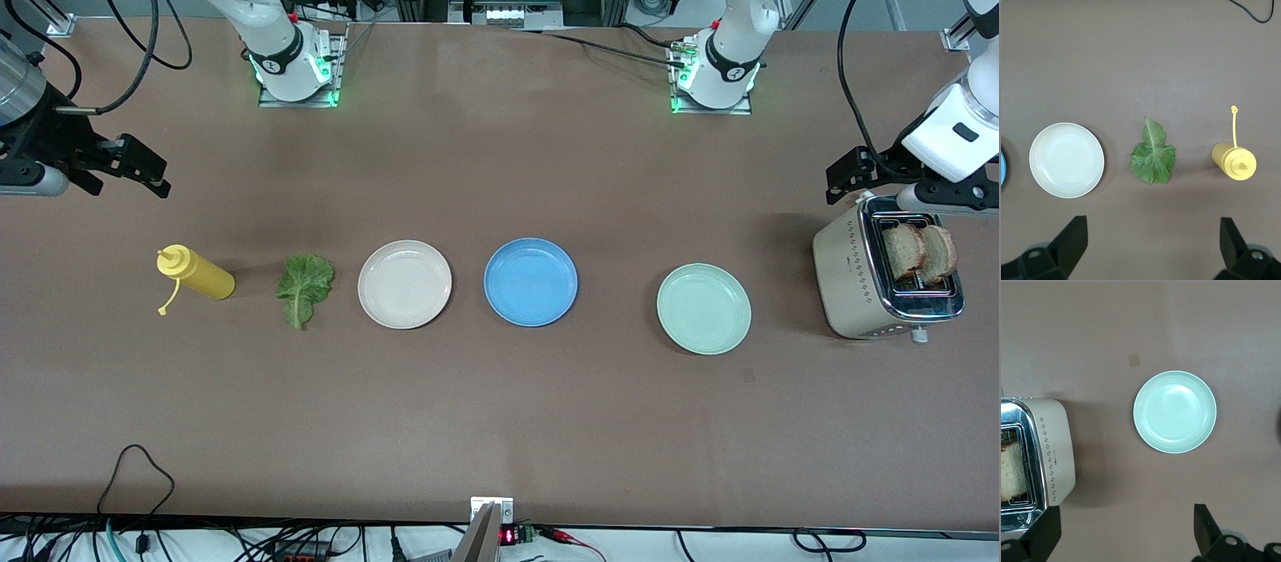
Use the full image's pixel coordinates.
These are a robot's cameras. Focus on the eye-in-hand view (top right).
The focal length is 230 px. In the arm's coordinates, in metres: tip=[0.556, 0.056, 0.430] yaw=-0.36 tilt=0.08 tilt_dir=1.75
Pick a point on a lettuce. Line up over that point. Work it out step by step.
Lettuce: pixel (1152, 156)
Where the gripper would land: (1172, 156)
Offset right in the picture ≈ -0.051 m
Offset up in the picture ≈ 0.001 m
Picture right, in the arm's axes = (cos(yaw), sin(yaw)) = (cos(-0.36), sin(-0.36)) = (0.936, -0.352)
Picture up, in the arm's axes = (-sin(yaw), cos(yaw)) = (0.352, 0.936)
Move = offset right · picture right + offset up · picture up = -0.051 · (0.936, -0.352) + 0.001 · (0.352, 0.936) = (-0.047, 0.019) m
Target = tip + move = (0.556, 0.056) + (-0.047, 0.019) = (0.509, 0.075) m
Length of the move = √((-0.047)² + 0.019²) = 0.051 m
Lined up to begin with (within 0.02 m)? 0.051 ≥ 0.02, so no
